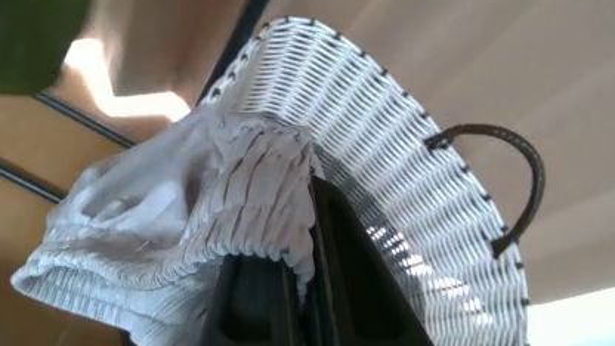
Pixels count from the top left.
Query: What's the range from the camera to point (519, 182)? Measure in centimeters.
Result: 85.4 cm.
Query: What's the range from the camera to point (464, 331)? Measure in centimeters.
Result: 58.8 cm.
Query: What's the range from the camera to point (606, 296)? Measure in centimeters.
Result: 98.5 cm.
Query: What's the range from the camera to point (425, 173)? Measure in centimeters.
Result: 62.6 cm.
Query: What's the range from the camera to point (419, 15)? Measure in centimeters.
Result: 69.4 cm.
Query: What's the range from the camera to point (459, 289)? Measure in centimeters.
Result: 60.6 cm.
